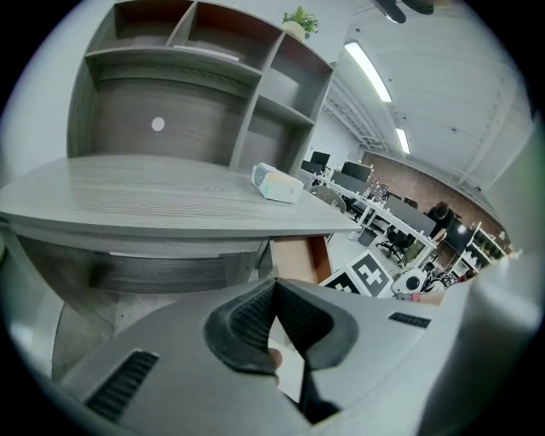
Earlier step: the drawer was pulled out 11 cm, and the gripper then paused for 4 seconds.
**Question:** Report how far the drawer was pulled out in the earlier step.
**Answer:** The drawer was pulled out 11 cm.

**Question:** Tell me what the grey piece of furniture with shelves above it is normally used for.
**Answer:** It is a desk, normally used for working at and for storing things on its shelves.

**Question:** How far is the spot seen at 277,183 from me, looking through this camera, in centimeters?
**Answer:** Along the camera's viewing axis, the spot seen at 277,183 is 25.7 cm out.

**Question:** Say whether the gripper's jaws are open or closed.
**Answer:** The gripper's jaws are slightly open.

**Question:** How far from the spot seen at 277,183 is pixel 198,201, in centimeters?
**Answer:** The segment joining pixel 198,201 and the spot seen at 277,183 has a length of 15.2 cm.

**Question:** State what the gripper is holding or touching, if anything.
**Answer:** Nothing clearly visible

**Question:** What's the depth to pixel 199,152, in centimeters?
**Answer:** In camera coordinates, pixel 199,152 has a depth of 42.0 cm.

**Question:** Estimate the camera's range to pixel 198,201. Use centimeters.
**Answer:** From where the picture was taken, pixel 198,201 is about 16.9 cm away.

